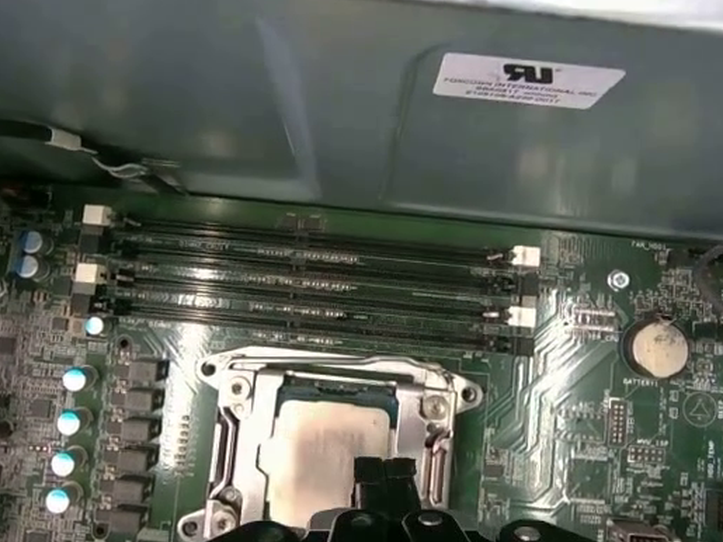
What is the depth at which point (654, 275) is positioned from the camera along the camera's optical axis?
208mm

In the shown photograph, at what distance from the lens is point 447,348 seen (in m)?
0.202

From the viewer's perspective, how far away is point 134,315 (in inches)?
7.86

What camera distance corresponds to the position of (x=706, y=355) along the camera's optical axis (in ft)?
0.674

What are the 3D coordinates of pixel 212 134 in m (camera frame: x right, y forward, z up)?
(-0.039, 0.146, 0.036)

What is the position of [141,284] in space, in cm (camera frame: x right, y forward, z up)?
(-7.9, 19.9, -0.5)

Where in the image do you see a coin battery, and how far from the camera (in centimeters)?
(654, 344), 19.9 centimeters

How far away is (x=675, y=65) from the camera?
86mm

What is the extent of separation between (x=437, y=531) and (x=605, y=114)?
0.088 m

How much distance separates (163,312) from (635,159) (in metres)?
0.158

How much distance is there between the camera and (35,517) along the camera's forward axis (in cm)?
19.3

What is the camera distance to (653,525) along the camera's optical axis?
195mm

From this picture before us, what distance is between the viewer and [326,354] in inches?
7.88

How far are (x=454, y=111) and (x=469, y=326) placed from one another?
0.104 metres

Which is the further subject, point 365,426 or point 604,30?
point 365,426

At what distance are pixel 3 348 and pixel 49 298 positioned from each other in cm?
2.4

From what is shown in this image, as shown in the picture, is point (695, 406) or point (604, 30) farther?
point (695, 406)

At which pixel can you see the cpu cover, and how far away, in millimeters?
(324, 372), 198 millimeters

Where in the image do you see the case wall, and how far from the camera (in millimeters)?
(324, 93), 111 millimeters
